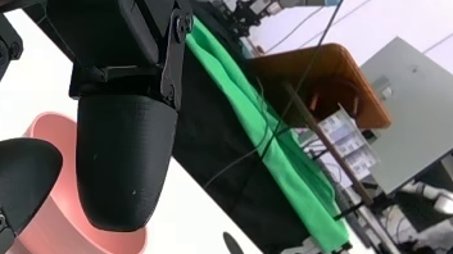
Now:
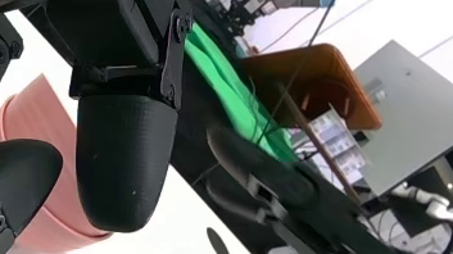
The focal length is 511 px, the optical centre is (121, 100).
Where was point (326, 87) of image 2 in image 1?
[335, 87]
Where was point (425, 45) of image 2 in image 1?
[428, 41]
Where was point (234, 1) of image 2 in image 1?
[239, 3]
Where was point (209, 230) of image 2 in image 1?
[225, 234]
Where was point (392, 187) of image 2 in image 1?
[401, 185]
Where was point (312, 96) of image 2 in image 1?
[321, 96]
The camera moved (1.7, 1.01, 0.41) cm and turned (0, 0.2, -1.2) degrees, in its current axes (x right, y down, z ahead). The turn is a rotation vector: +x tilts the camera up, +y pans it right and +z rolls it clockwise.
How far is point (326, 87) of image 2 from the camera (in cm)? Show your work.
Match in image 1: (335, 87)
Lens distortion: small
Corrected for the turn = (335, 87) rotated by (0, -0.2, 1.2) degrees = (333, 91)
Disparity in x = 333 − 326 = 7 px, too small to triangulate
Depth ≈ 116.5 cm
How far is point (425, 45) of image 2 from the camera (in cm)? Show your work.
Match in image 1: (428, 41)
Lens distortion: small
Corrected for the turn = (428, 41) rotated by (0, -0.2, 1.2) degrees = (427, 48)
Disparity in y = 48 − 45 = 3 px, too small to triangulate
Depth ≈ 228.6 cm
